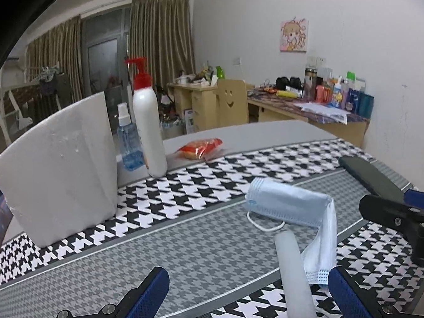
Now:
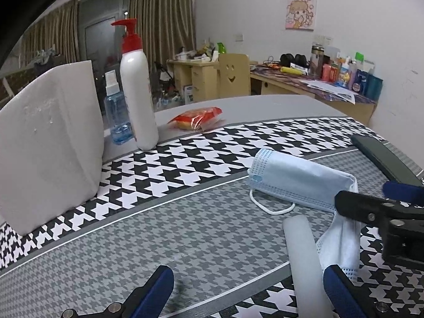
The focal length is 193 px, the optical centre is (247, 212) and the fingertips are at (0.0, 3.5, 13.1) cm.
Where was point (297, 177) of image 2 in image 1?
[286, 200]
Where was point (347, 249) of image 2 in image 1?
[325, 257]
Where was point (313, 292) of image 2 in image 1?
[299, 291]
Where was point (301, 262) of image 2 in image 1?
[289, 268]
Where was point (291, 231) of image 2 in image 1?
[281, 243]
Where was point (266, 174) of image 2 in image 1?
[260, 199]
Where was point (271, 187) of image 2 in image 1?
[264, 209]
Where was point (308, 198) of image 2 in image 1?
[295, 216]
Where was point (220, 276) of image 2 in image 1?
[224, 280]
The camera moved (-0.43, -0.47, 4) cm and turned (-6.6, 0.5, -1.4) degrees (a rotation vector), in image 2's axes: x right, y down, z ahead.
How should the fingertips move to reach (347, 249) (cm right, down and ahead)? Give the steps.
Same point in image 1: (325, 257)
Lens distortion: too large to triangulate
Depth ≈ 12.1 cm
Right of the camera ≈ 7.0 cm
Down from the camera ≈ 2.7 cm
From the fingertips = (right, down, depth) − fingertips = (7.0, 2.7, 12.1) − (0.0, 3.5, 13.1) = (7.0, -0.8, -1.0) cm
Is that point where the fingertips would close? no
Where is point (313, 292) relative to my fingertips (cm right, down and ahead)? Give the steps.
Same point in image 1: (299, 291)
Lens distortion: noticeable, but triangulation still works here
With the camera's turn undone = (299, 291) rotated by (6.6, -0.5, 1.4) degrees = (294, 267)
Shift in y = 267 − 292 = -25 px
Pixels from centre = 267 − 212 = 55 px
Depth = (focal length × move down − pixels from centre × move ahead) ÷ shift = (193 × (-0.47) − 55 × 4) ÷ (-25) = (-90.71 − 220) ÷ (-25) = -310.71 ÷ (-25) = 12.4 cm
Right of the camera ≈ 4.7 cm
Down from the camera ≈ 5.8 cm
From the fingertips = (right, down, depth) − fingertips = (4.7, 5.8, 12.4) − (0.0, 3.5, 13.1) = (4.7, 2.3, -0.7) cm
Is that point where the fingertips would close? no
